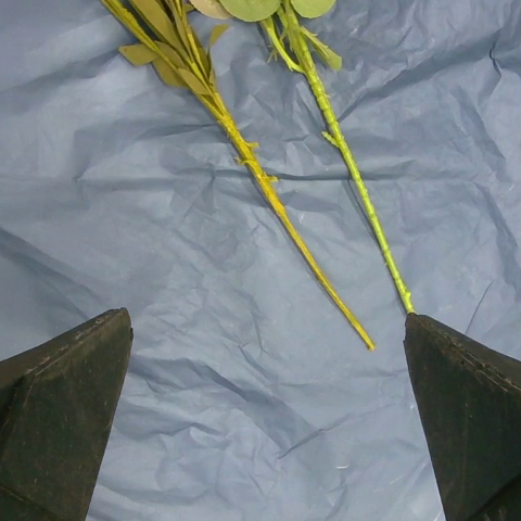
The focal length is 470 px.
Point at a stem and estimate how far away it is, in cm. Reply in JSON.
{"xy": [215, 105], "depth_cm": 27.6}
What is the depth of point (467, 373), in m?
0.101
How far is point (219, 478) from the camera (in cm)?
30.6
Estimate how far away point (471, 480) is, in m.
0.100
